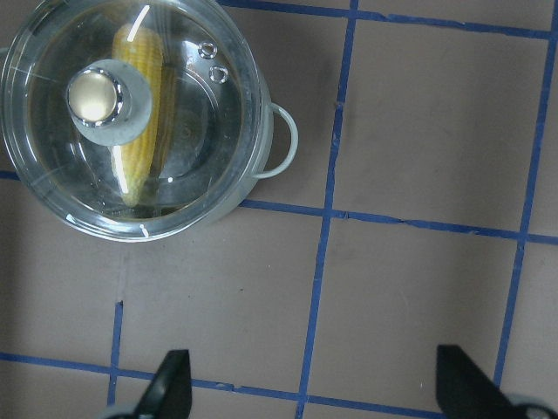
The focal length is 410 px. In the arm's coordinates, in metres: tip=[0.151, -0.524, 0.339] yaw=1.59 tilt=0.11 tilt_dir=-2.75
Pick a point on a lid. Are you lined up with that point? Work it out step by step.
Lid: pixel (132, 96)
Going straight down, the gripper lands at: (302, 253)
Error right in the picture ≈ -0.133 m
Error up in the picture ≈ 0.149 m
Picture right, in the arm's axes = (cos(yaw), sin(yaw)) = (cos(1.59), sin(1.59)) = (-0.019, 1.000)
Picture up, in the arm's axes = (-sin(yaw), cos(yaw)) = (-1.000, -0.019)
Move = error right × picture right + error up × picture up = -0.133 × (-0.019, 1.000) + 0.149 × (-1.000, -0.019) = (-0.146, -0.136) m
Target = tip + move = (0.151, -0.524) + (-0.146, -0.136) = (0.005, -0.660) m
Length of the move = √((-0.146)² + (-0.136)²) = 0.200 m
Lined up (within 0.02 m)? 0.200 ≥ 0.02, so no
